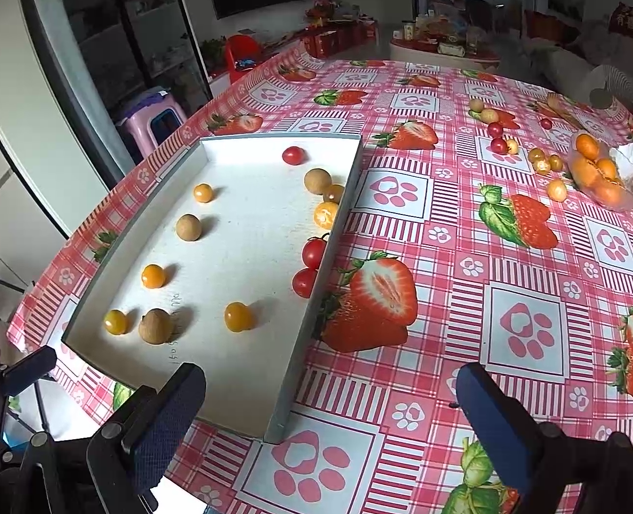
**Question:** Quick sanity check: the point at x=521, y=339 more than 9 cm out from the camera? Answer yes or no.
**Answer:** yes

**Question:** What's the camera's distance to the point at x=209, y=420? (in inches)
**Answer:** Somewhere near 6.6 in.

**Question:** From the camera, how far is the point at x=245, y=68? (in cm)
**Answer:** 174.7 cm or so.

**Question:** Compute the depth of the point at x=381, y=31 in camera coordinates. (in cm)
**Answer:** Approximately 331.4 cm.

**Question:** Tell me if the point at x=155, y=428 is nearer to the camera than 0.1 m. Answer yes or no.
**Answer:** yes

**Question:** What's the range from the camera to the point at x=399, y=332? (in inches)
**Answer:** It's about 7.6 in away.

